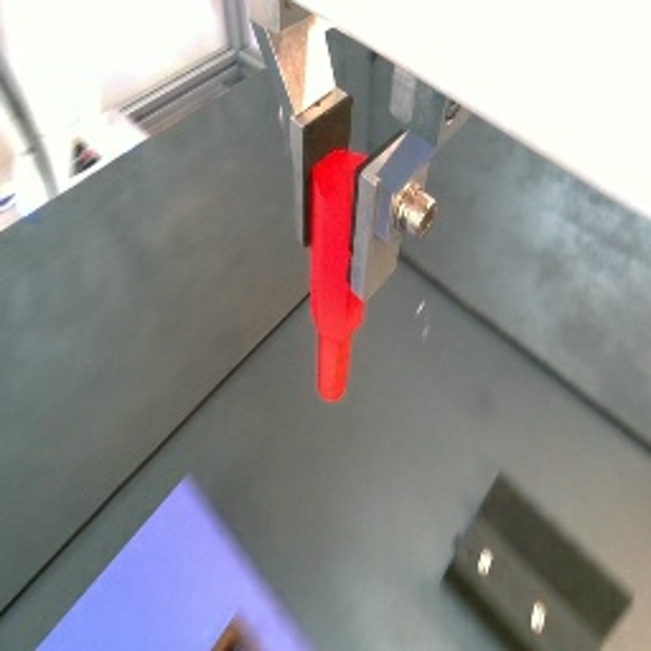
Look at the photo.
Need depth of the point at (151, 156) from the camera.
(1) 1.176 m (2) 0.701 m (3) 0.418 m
3
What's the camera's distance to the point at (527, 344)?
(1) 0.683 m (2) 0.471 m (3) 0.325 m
2
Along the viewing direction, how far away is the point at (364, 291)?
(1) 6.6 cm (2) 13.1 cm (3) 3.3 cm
2
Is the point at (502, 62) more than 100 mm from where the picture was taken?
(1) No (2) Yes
1
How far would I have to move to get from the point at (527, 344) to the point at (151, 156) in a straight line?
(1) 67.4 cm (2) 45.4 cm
2
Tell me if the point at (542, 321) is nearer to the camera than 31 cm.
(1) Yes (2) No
2
